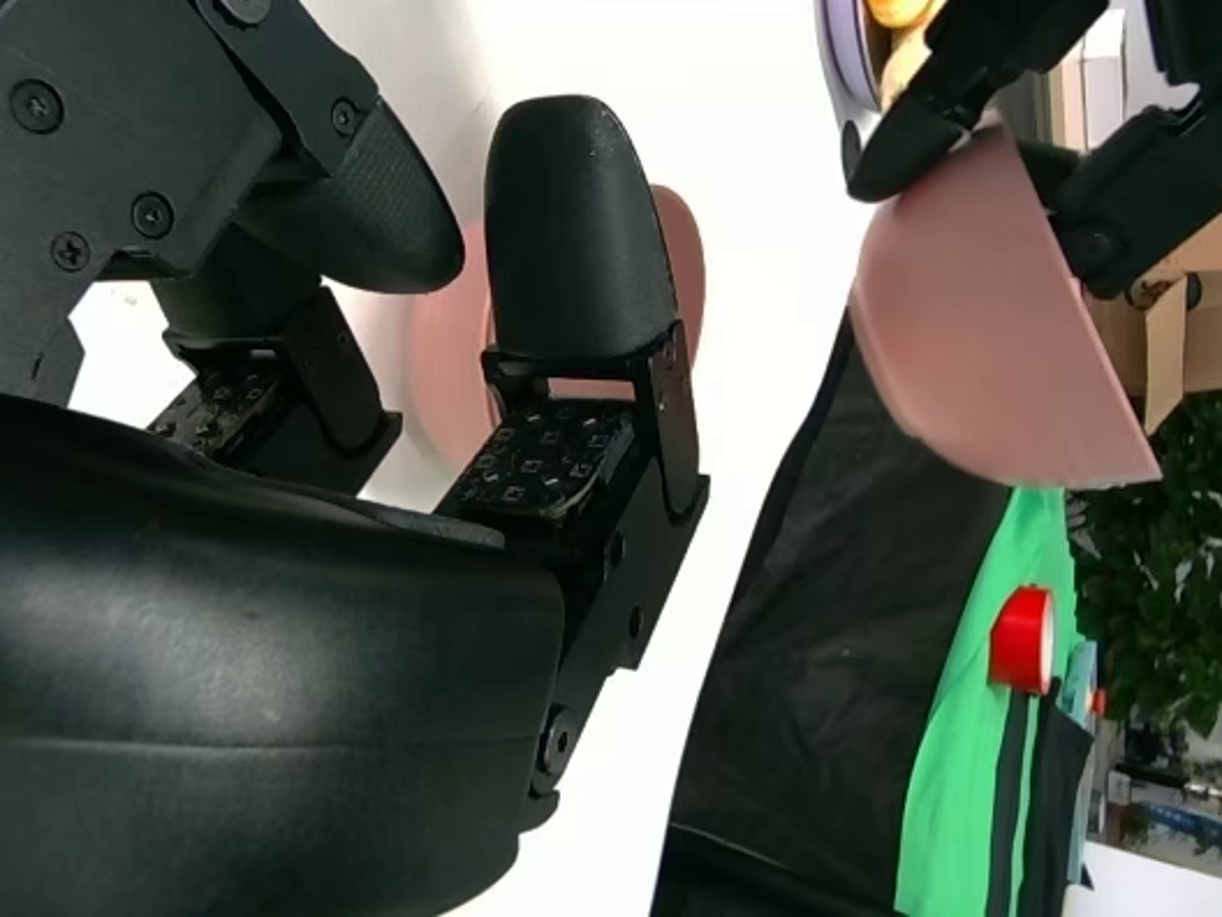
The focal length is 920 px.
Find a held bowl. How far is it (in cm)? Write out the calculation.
Pixel: (982, 350)
Endpoints: (910, 187), (1046, 485)
Apparent size = √((1046 - 910)² + (485 - 187)²) = 328 px
True size ≈ 10.1 cm
Depth = focal length · true size / apparent size = 920 · 10.1 / 328 = 28.3 cm
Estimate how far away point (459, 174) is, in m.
0.363
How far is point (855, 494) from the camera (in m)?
0.906
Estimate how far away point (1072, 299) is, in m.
0.247
